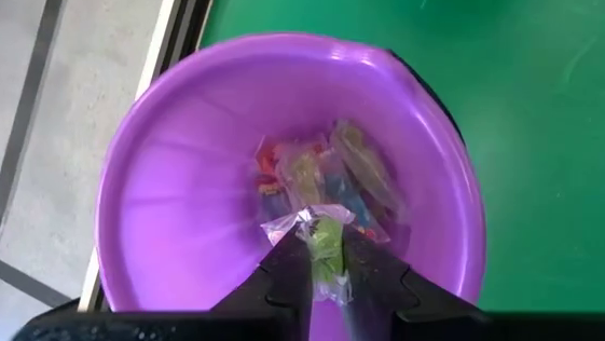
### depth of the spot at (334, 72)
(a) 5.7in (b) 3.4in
(a) 5.7in

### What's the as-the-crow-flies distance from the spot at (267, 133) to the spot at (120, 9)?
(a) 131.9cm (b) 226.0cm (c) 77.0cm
(a) 131.9cm

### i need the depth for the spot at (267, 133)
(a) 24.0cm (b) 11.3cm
(a) 24.0cm

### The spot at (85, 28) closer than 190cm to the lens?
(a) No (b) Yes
(b) Yes

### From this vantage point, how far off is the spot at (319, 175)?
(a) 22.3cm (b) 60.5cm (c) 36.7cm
(a) 22.3cm

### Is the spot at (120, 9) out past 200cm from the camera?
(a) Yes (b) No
(b) No

